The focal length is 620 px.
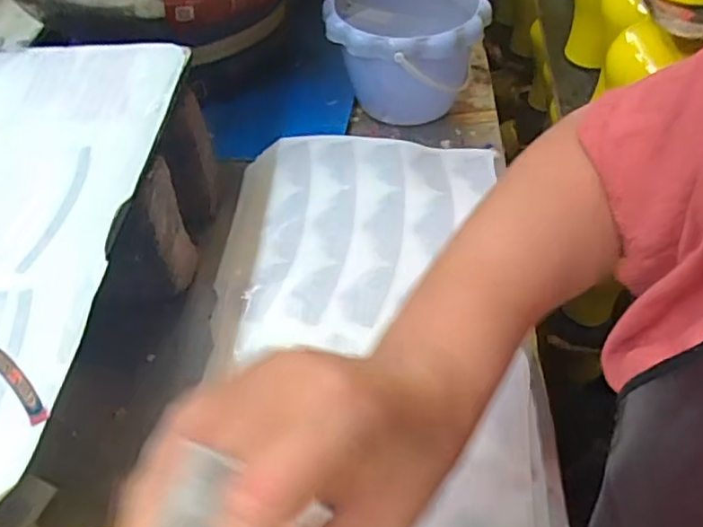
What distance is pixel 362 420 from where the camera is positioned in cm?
20.3

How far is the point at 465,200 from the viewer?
0.571 m

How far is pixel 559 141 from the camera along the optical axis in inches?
14.19

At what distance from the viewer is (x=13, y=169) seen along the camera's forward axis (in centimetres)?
43.0

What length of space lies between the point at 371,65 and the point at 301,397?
0.455 metres

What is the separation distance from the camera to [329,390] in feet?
0.669

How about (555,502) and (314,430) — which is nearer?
(314,430)

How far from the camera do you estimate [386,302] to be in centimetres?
49.7

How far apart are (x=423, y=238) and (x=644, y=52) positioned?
0.275 meters

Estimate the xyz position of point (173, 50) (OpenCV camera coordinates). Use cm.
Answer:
(-14.5, -17.5, 51.4)

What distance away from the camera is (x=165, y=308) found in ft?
1.635

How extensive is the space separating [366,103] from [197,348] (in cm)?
32.1

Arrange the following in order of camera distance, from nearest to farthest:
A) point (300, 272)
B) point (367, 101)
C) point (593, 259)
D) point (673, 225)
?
1. point (673, 225)
2. point (593, 259)
3. point (300, 272)
4. point (367, 101)

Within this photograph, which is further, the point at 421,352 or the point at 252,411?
the point at 421,352

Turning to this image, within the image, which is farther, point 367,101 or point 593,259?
point 367,101

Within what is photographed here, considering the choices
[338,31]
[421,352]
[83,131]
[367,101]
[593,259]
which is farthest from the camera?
[367,101]

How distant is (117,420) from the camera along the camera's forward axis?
1.503 ft

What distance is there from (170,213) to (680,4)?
16.92 inches

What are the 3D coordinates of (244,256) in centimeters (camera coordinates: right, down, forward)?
(-9.5, -0.7, 56.8)

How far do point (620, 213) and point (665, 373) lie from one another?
9.1cm

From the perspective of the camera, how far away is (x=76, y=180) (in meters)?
0.416

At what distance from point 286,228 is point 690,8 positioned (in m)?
0.382

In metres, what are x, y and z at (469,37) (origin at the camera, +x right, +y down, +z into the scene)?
(0.110, -0.211, 0.567)
